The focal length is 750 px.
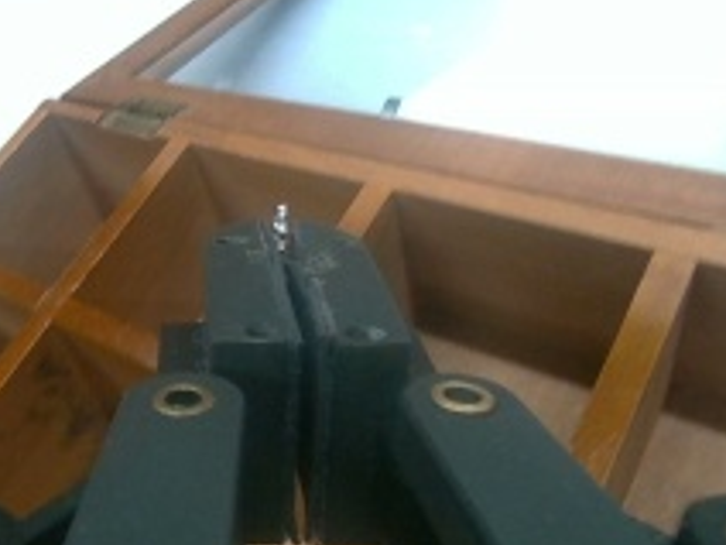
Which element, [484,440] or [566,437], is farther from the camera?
[566,437]

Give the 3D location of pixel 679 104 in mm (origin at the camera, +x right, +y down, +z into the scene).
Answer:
(92, -50, 242)

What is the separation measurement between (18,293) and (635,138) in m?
0.182

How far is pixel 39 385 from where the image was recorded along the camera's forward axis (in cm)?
17.8

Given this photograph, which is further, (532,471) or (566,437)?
(566,437)

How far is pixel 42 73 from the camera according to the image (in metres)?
0.340

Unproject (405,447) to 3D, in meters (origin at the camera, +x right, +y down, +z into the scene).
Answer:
(0.004, 0.017, 0.074)

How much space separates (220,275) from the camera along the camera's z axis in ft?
0.314

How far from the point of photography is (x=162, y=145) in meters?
0.210

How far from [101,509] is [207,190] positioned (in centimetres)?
16.7

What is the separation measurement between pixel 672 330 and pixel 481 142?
6.4cm

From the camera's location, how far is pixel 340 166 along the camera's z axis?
18.5 cm

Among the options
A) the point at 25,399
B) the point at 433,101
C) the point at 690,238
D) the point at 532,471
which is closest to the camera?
the point at 532,471

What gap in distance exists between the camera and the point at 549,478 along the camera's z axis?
0.066 m

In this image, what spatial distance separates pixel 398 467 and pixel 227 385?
0.068 feet

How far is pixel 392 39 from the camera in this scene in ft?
0.952

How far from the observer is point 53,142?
0.234 metres

